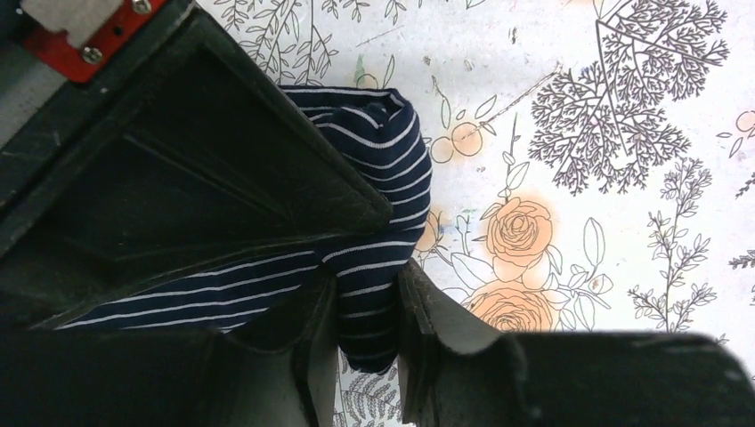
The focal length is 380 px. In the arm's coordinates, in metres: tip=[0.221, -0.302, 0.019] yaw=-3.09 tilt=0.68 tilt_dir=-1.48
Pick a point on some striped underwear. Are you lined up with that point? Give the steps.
Striped underwear: at (393, 160)
Going straight down, the gripper lands at: (373, 265)
Gap right in the image ≈ 0.007 m
Gap up in the image ≈ 0.042 m
Image right, in the arm's axes = (cos(yaw), sin(yaw)) = (cos(-3.09), sin(-3.09)) = (-0.999, -0.052)
Image up, in the arm's axes = (-sin(yaw), cos(yaw)) = (0.052, -0.999)
Move = gap right · image right + gap up · image up = 0.007 · (-0.999, -0.052) + 0.042 · (0.052, -0.999) = (-0.005, -0.042) m
Goal = tip + move = (0.221, -0.302) + (-0.005, -0.042) = (0.216, -0.344) m
Length of the move = √((-0.005)² + (-0.042)²) = 0.042 m
Lined up (within 0.02 m)? 0.042 ≥ 0.02, so no
